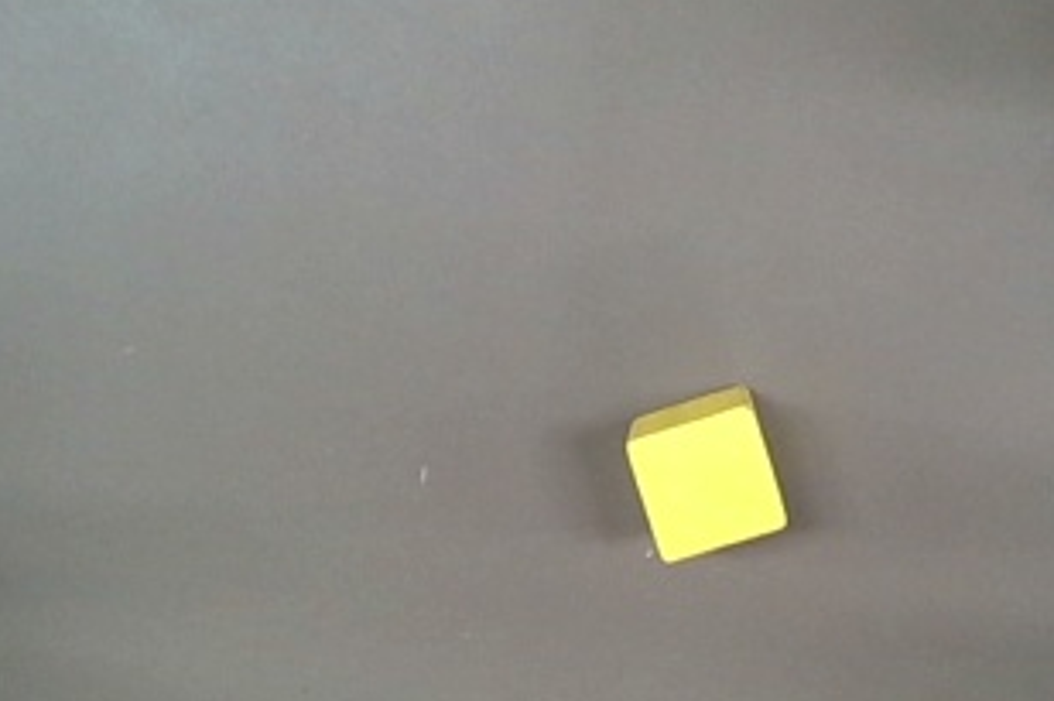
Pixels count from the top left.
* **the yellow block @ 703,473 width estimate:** 5.0 cm.
